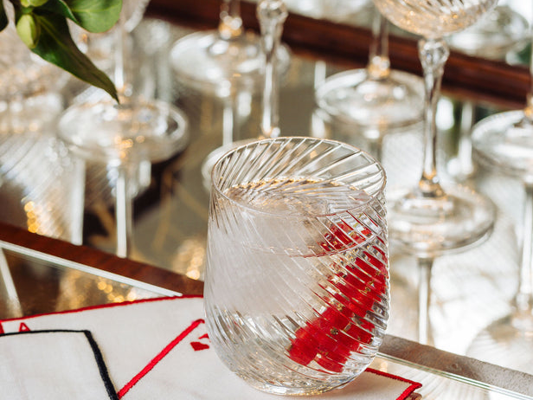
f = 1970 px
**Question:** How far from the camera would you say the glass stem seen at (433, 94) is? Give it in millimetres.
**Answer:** around 968 millimeters

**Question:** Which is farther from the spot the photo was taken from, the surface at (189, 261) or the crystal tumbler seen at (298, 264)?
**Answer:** the surface at (189, 261)

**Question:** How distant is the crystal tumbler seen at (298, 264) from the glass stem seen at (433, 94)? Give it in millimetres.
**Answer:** around 214 millimeters

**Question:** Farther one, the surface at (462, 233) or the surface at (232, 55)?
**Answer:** the surface at (232, 55)

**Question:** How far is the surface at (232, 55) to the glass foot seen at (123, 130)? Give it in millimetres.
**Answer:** around 114 millimeters

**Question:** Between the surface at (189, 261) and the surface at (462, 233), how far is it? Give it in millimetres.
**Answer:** around 137 millimeters

